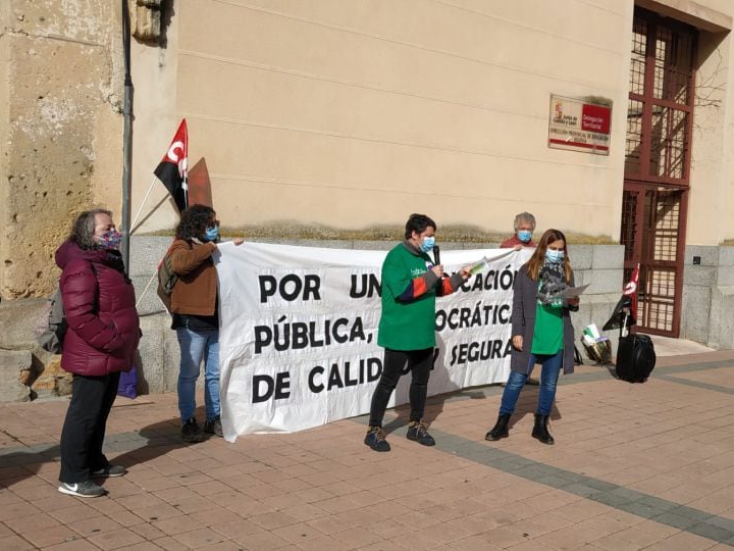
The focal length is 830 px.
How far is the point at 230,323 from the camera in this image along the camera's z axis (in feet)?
21.3

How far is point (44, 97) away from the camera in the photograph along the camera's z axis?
7.58 metres

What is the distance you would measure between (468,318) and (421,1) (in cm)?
392

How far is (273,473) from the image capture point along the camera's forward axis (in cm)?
567

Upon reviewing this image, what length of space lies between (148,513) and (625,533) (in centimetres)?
276

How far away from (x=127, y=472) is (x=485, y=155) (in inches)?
266

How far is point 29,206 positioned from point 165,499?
3.66m

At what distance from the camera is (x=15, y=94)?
7.45 m

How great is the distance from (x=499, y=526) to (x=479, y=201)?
647 cm

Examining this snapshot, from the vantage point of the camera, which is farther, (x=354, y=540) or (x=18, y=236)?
(x=18, y=236)

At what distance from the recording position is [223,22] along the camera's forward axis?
8309 millimetres

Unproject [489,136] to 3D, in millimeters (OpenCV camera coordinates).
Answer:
(1615, -1828, 10861)

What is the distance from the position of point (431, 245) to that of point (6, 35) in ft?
13.6

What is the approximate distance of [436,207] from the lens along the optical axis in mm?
10316

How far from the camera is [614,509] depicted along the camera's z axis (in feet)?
17.1

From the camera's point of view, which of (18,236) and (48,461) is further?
(18,236)

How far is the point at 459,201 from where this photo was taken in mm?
10569

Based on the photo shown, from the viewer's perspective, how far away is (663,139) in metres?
14.2

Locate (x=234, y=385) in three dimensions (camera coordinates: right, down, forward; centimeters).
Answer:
(-101, 84, 648)

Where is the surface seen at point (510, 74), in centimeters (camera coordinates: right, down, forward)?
(192, -268, 1104)

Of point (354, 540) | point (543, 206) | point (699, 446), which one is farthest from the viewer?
point (543, 206)

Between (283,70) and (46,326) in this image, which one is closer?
(46,326)

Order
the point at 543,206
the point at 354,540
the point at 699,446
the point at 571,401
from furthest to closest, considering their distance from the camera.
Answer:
the point at 543,206, the point at 571,401, the point at 699,446, the point at 354,540
